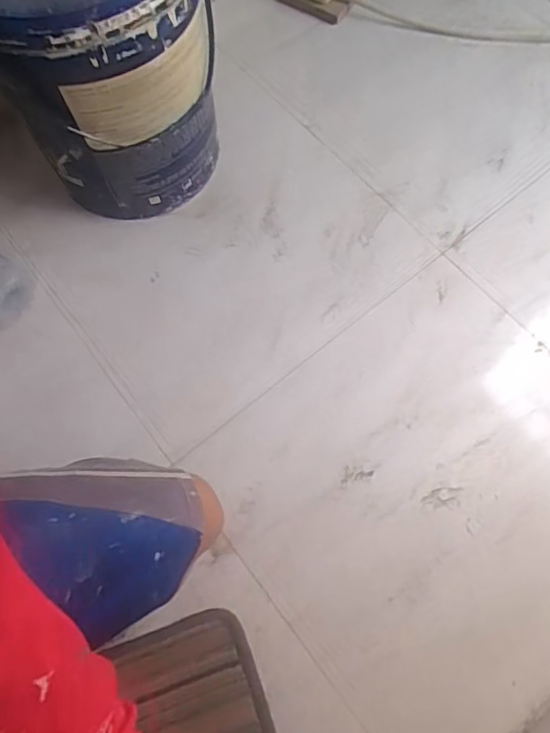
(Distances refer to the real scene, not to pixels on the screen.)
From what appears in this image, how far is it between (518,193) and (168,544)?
0.734m

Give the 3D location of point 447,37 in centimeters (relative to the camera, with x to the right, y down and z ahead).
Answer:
(32.2, -61.5, 102.3)

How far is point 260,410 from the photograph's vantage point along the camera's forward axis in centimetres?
78.3

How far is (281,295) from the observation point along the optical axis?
84.5 centimetres

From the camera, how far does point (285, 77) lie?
100.1 cm

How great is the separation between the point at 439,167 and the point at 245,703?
2.582 feet

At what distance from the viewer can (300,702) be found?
2.204 ft

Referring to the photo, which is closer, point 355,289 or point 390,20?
point 355,289

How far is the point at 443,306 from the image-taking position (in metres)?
0.823

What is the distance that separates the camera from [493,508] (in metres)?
0.730

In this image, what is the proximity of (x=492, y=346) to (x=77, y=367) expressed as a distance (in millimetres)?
596

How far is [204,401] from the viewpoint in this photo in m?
0.796

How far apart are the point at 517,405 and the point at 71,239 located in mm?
704

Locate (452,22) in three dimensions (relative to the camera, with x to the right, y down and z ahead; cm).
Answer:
(34.5, -66.9, 106.2)

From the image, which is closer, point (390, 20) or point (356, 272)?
point (356, 272)

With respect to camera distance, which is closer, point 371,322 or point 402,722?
point 402,722

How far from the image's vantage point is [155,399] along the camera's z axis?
2.666ft

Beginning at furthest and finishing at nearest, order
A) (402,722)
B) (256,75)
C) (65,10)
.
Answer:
(256,75) > (402,722) > (65,10)

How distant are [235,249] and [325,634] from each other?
0.537 metres

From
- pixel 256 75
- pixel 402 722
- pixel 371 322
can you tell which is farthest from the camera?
pixel 256 75

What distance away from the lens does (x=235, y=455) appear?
76.3cm

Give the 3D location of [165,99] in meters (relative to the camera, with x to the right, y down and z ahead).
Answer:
(-0.137, -0.338, 0.703)
